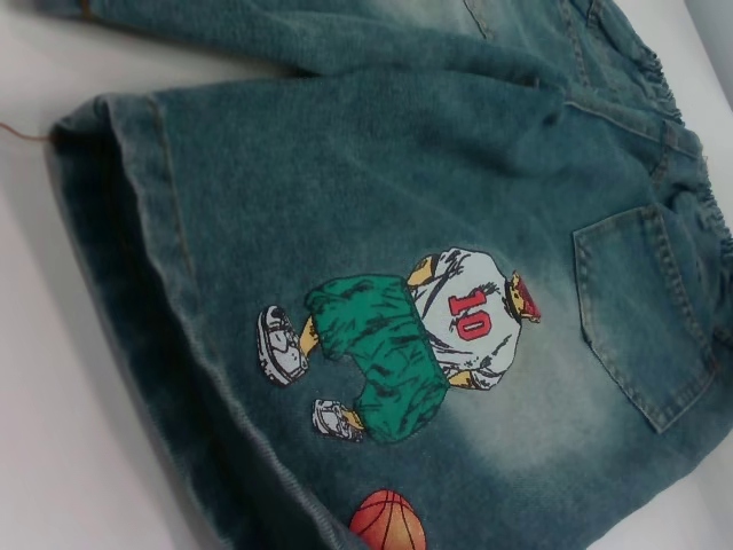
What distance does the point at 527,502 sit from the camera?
26.4 cm

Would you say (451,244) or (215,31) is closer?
(215,31)

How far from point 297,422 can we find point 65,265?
0.077 m

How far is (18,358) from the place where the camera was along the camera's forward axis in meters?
0.163

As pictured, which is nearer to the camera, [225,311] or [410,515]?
[225,311]

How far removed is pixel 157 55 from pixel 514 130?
163 millimetres

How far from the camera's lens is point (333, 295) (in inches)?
9.28

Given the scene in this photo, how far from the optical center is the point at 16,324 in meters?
0.166

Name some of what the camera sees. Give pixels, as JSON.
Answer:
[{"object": "loose thread", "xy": [25, 138]}]

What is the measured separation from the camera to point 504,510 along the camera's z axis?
0.833 ft

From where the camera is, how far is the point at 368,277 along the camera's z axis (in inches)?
9.87

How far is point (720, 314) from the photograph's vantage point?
1.530ft

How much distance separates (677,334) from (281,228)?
290mm

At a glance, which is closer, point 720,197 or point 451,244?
point 451,244

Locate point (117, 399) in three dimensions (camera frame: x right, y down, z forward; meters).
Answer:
(-0.060, 0.030, 0.176)

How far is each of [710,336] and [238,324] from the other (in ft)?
1.160

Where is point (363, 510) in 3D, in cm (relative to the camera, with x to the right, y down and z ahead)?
(0.1, 6.9, 21.0)

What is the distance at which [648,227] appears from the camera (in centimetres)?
43.2
